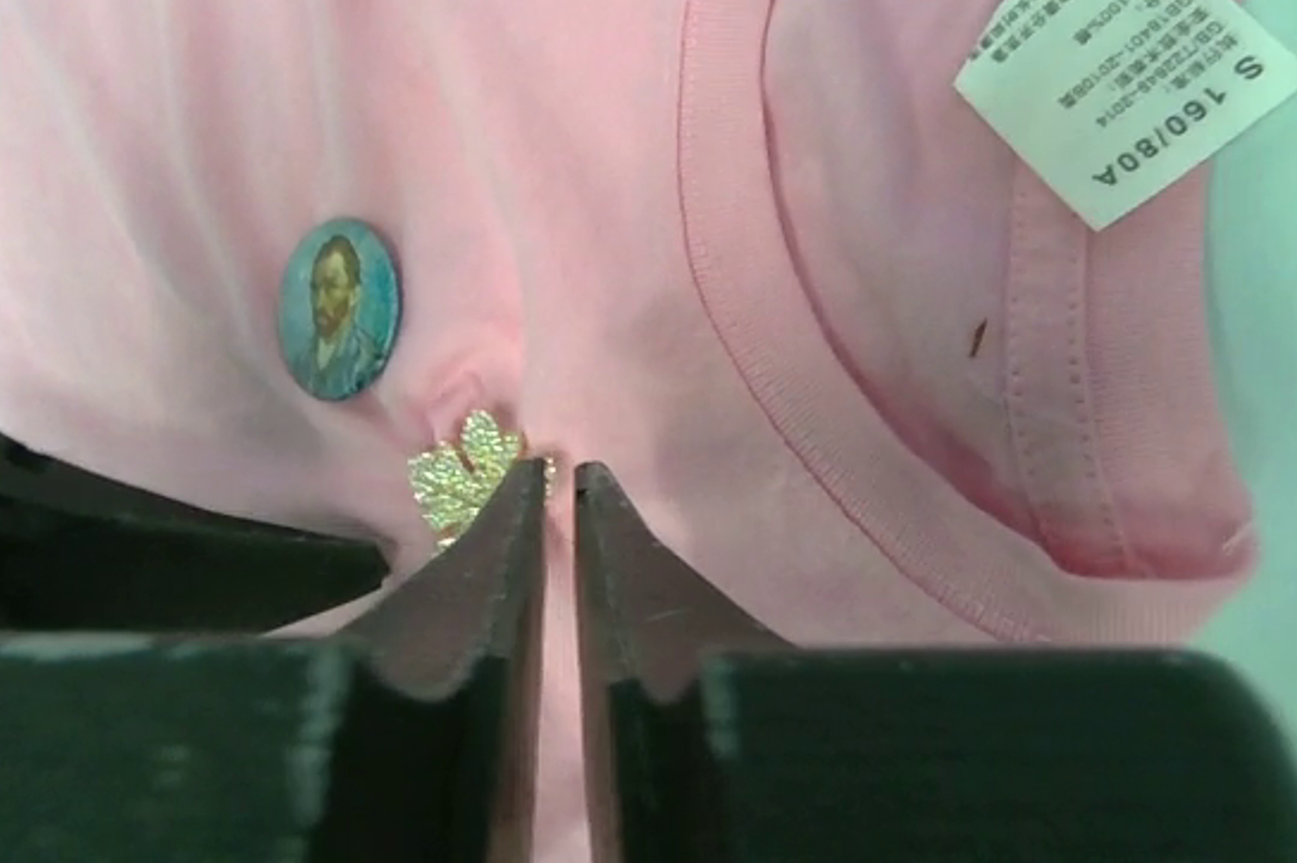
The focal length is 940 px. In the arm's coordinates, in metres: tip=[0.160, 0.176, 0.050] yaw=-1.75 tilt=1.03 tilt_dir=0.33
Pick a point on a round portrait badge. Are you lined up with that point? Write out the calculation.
Round portrait badge: pixel (342, 289)
Going straight down, the gripper lands at: (676, 462)
Error right in the image ≈ -0.092 m
Error up in the image ≈ 0.035 m
Image right, in the arm's axes = (cos(yaw), sin(yaw)) = (cos(-1.75), sin(-1.75)) = (-0.178, -0.984)
Image up, in the arm's axes = (-sin(yaw), cos(yaw)) = (0.984, -0.178)
Move = error right × image right + error up × image up = -0.092 × (-0.178, -0.984) + 0.035 × (0.984, -0.178) = (0.051, 0.084) m
Goal = tip + move = (0.160, 0.176) + (0.051, 0.084) = (0.211, 0.260) m
Length of the move = √(0.051² + 0.084²) = 0.098 m
Lined up (within 0.02 m)? 0.098 ≥ 0.02, so no
